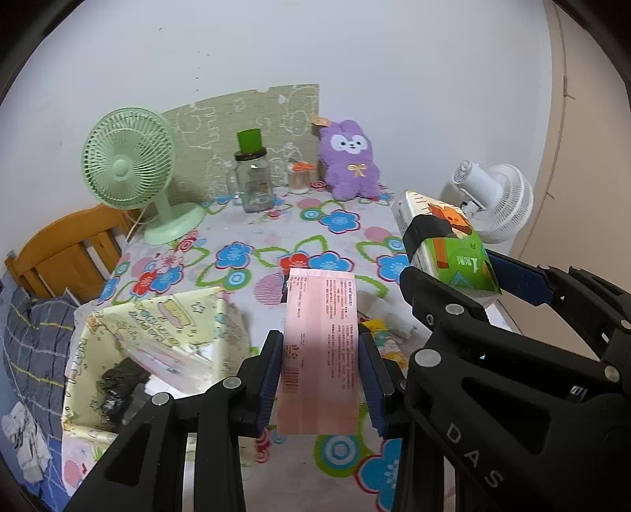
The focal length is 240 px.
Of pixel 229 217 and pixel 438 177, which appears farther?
pixel 438 177

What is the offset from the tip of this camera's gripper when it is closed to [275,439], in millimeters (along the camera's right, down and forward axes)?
(-44, 132, 73)

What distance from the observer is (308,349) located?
0.117m

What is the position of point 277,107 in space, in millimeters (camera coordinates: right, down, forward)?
(-104, -426, 503)

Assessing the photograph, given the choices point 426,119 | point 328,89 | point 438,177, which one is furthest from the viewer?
point 438,177

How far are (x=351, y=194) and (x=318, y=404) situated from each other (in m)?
0.517

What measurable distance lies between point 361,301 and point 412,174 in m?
0.594

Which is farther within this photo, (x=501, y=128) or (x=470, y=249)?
(x=501, y=128)

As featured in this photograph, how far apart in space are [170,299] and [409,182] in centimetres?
76.4

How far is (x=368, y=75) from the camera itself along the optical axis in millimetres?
475

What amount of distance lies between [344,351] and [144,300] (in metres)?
0.224

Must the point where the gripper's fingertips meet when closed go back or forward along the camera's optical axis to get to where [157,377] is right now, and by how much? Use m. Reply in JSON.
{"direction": "forward", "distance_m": 0.056}

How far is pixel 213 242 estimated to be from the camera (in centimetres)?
46.2

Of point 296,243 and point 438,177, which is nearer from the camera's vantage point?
point 296,243

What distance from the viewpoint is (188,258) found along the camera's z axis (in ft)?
1.402

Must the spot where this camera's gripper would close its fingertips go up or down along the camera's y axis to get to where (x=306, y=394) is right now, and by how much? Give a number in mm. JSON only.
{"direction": "down", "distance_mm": 22}

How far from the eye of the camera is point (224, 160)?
0.564 m

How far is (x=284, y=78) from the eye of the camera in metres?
0.450

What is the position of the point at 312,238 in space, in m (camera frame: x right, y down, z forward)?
(-0.010, -0.068, 0.448)

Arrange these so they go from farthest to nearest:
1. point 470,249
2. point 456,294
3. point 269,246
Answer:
point 269,246, point 470,249, point 456,294

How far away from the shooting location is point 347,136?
528 millimetres

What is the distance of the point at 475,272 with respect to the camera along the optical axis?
0.358ft

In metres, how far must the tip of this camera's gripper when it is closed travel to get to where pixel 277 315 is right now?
0.201

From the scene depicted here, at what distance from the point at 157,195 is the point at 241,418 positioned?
1.653 feet

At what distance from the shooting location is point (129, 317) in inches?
8.46

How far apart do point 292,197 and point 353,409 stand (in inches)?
21.62

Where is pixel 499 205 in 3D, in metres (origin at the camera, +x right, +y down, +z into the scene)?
(0.559, -0.215, 0.570)
